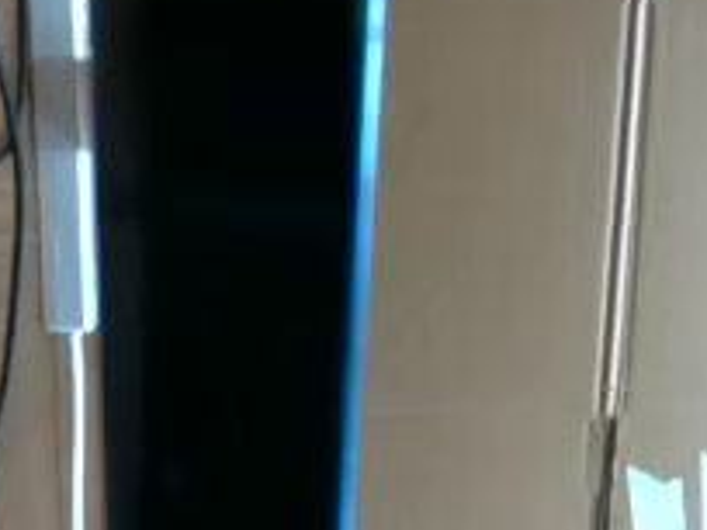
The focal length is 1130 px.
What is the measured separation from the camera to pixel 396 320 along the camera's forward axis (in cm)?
105.0

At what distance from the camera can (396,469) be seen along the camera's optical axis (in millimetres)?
1068

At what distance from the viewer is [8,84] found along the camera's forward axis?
1.774 ft

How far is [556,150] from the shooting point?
3.447 feet

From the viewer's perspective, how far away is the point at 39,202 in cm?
60.6

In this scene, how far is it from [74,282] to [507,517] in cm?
60.5

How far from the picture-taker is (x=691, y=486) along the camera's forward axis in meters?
1.099

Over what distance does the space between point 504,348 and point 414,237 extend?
5.28 inches

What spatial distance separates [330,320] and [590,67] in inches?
40.65

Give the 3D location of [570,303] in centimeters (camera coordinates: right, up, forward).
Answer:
(19.6, -3.8, 106.7)

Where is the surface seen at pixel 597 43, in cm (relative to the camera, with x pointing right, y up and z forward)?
(21.0, 19.0, 104.6)

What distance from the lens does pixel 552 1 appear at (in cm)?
103.9

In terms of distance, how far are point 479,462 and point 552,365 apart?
11.3 cm

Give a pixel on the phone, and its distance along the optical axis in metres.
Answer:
[230,303], 0.049 metres

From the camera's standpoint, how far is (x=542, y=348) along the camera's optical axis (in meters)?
1.068

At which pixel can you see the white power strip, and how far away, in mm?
(57, 147), 603 mm
